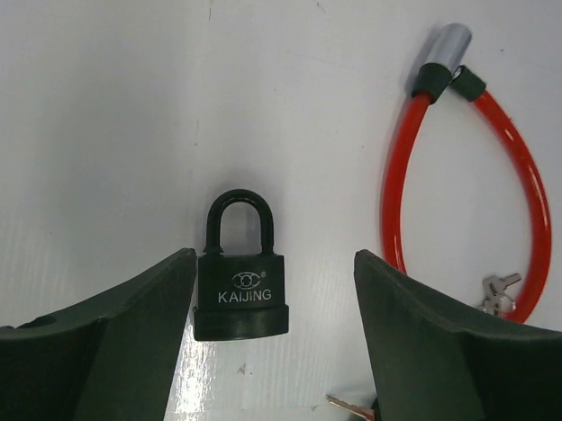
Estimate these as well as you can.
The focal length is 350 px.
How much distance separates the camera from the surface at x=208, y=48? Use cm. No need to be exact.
roughly 22 cm
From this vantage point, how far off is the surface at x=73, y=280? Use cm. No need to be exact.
roughly 20 cm
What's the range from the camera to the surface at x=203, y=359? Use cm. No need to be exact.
roughly 22 cm
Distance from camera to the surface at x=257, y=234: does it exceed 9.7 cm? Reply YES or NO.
YES
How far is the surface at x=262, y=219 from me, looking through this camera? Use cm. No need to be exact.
roughly 22 cm
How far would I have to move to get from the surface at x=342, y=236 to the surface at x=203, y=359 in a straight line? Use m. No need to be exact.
roughly 0.12 m
